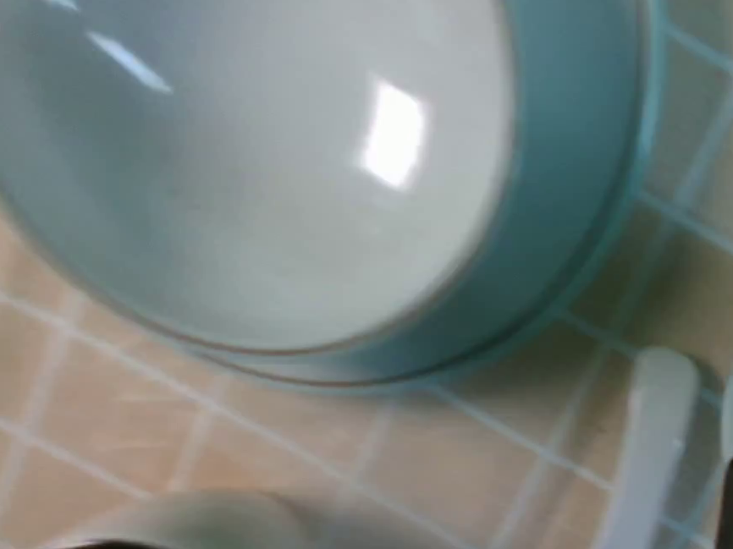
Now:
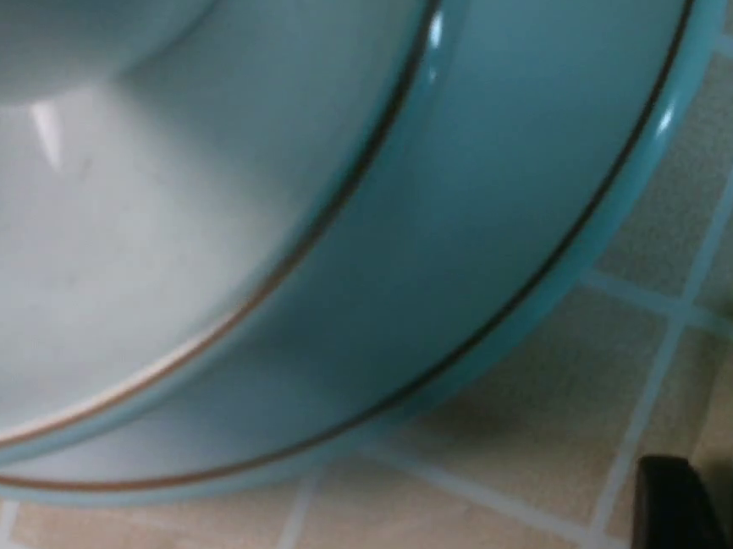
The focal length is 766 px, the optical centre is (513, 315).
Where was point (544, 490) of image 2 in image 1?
[523, 422]
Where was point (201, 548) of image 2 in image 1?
[330, 426]
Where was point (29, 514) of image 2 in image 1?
[234, 393]
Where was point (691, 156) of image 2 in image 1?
[629, 258]
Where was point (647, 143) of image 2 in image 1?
[603, 256]
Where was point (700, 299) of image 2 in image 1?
[621, 334]
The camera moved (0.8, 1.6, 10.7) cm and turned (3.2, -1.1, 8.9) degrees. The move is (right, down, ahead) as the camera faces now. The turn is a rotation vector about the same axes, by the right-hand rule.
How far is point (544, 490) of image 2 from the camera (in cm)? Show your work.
In image 1: (523, 422)
Lens distortion: small
Corrected for the turn = (523, 422) rotated by (-3.2, 1.1, -8.9) degrees = (558, 462)
Disparity in y = 462 - 490 = -28 px
Pixels from centre = 462 - 315 = 147 px
Depth = (focal length * move down - pixels from centre * move ahead) / disparity = (766 * 1.6 - 147 * 10.7) / (-28) = (1225.6 - 1572.9) / (-28) = -347.3 / (-28) = 12.4 cm
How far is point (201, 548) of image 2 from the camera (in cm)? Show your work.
In image 1: (330, 426)
Lens distortion: small
Corrected for the turn = (330, 426) rotated by (-3.2, 1.1, -8.9) degrees = (366, 495)
Disparity in x = 366 - 201 = 165 px
Pixels from centre = 366 - 513 = -147 px
Depth = (focal length * move right - pixels from centre * move ahead) / disparity = (766 * 0.8 - (-147) * 10.7) / 165 = (612.8 - (-1572.9)) / 165 = 2185.7 / 165 = 13.2 cm
